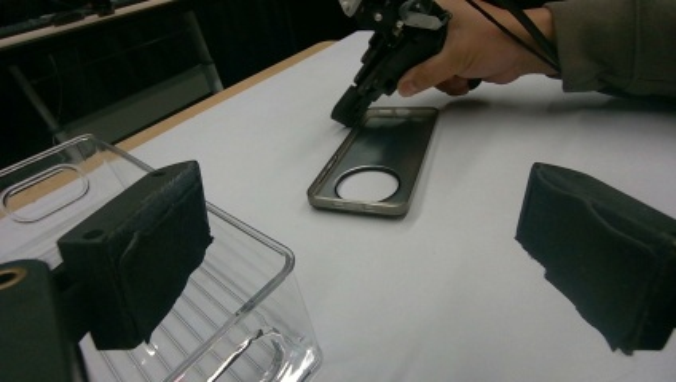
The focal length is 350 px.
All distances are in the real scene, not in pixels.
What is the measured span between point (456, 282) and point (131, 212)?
181 mm

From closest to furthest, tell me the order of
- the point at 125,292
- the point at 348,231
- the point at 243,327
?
the point at 125,292 < the point at 243,327 < the point at 348,231

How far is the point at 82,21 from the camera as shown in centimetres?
111.0

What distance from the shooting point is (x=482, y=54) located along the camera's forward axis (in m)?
0.289

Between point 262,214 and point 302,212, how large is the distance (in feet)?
0.112

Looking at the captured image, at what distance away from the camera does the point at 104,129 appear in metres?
1.580

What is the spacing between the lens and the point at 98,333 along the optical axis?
6.7 cm

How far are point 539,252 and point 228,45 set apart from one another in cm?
256.4

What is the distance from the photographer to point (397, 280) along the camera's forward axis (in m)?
0.210

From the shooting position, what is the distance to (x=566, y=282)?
7.7cm

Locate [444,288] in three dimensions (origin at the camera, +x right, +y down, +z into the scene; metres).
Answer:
(0.062, 0.057, 0.201)

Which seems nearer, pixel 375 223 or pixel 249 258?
pixel 249 258

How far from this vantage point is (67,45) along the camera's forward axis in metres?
0.947

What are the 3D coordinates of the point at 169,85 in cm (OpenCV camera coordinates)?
(-84.6, -53.8, 173.8)

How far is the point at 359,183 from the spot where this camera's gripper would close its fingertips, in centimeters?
18.2

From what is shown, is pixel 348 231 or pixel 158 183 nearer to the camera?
pixel 158 183

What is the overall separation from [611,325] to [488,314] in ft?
0.417

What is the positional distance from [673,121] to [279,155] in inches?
13.95

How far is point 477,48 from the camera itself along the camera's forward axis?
0.286 metres

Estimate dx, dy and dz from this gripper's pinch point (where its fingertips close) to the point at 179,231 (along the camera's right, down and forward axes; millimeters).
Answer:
(-48, 8, -29)

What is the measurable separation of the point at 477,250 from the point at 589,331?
69 mm

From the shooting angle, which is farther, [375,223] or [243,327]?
[375,223]

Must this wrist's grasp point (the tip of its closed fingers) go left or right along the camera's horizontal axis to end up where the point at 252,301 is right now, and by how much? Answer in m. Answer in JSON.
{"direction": "left", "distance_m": 0.041}

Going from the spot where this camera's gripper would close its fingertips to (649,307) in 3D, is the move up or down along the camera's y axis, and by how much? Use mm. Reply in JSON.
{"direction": "down", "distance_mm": 18}

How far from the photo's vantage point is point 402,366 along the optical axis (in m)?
0.170

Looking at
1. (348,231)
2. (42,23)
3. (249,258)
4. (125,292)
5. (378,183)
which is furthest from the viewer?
(42,23)

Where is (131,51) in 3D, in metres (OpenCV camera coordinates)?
(-1.008, -0.686, 1.681)
